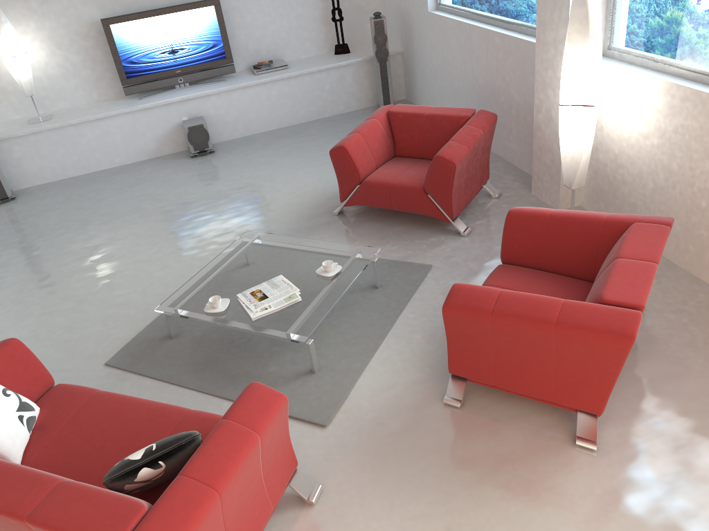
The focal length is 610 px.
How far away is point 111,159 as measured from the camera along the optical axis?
7302 mm

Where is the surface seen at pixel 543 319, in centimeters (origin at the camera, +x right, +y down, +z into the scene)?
(88, 25, 286)

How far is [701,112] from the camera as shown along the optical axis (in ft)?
12.1

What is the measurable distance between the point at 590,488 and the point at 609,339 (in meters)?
0.72

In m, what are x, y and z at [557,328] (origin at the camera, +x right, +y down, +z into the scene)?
(0.93, 0.29, 2.82)

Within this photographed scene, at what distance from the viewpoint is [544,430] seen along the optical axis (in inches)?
124

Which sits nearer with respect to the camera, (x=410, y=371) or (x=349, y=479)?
(x=349, y=479)

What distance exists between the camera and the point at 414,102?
7.91 meters

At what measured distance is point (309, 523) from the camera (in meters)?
2.87

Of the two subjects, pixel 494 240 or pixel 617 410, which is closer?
pixel 617 410

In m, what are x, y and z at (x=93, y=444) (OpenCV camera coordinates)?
(-1.26, 0.86, 2.95)

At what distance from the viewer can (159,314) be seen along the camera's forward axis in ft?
14.8

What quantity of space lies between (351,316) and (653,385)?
6.18 feet

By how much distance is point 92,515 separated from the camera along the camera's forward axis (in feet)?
7.10

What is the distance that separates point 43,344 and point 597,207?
4.31 meters

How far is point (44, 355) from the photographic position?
14.0 ft

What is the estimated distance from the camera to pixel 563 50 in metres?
4.43

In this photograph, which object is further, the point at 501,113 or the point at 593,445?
the point at 501,113

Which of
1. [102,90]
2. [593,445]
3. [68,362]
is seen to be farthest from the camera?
[102,90]

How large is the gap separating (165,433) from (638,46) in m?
3.86

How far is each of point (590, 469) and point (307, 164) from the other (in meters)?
4.57

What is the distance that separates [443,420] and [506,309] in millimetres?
753

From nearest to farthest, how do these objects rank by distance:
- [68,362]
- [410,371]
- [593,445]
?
1. [593,445]
2. [410,371]
3. [68,362]
